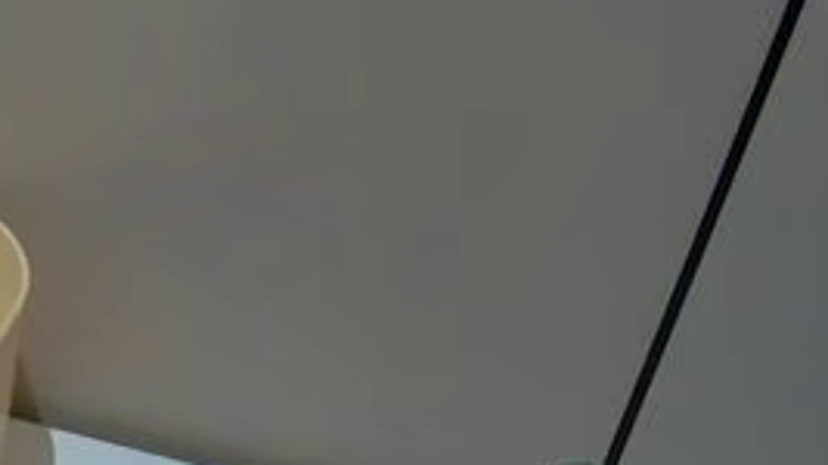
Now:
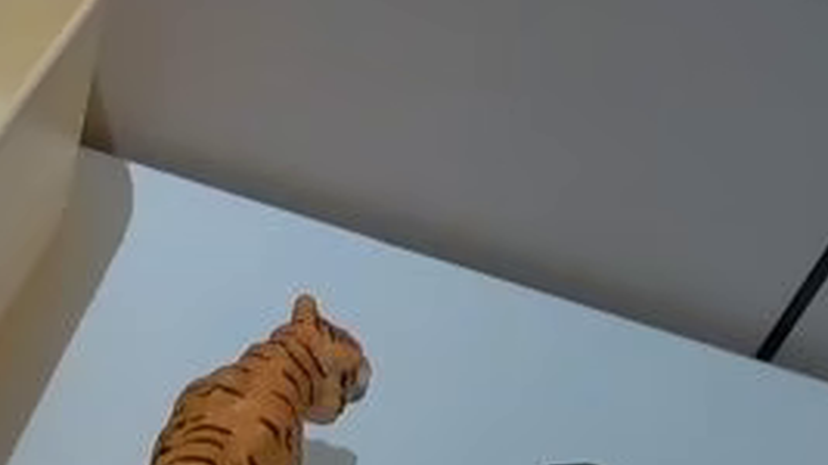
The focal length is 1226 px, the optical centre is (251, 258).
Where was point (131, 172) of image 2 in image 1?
[54, 437]
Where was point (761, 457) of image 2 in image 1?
out of view
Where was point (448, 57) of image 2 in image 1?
[290, 337]
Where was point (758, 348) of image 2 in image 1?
out of view
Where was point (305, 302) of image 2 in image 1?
out of view
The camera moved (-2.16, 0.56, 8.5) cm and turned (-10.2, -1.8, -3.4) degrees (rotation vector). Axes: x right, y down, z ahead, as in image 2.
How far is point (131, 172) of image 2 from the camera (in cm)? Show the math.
Same point in image 1: (54, 437)
Lens distortion: small
Corrected for the turn = (54, 437) rotated by (10.2, 1.8, 3.4) degrees = (91, 207)
Disparity in x = 91 - 131 = -40 px
Pixels from centre = 91 - 251 = -160 px
Depth = (focal length * move right - pixels from centre * move ahead) / disparity = (1226 * (-2.16) - (-160) * 8.5) / (-40) = (-2648.16 - (-1360)) / (-40) = -1288.16 / (-40) = 32.2 cm
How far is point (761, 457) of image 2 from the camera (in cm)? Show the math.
Same point in image 1: out of view, so can't triangulate
Depth by eye: about 28.7 cm
